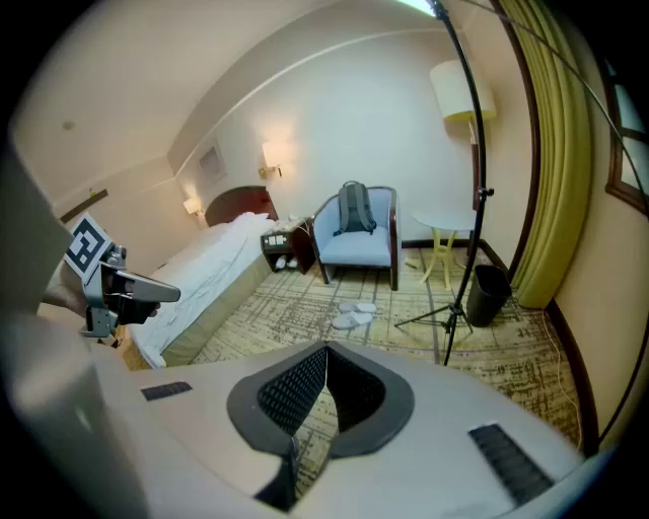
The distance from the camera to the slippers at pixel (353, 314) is 1.1 m.
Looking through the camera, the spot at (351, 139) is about 1.2 m away.
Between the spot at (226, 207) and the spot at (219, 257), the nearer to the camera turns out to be the spot at (219, 257).
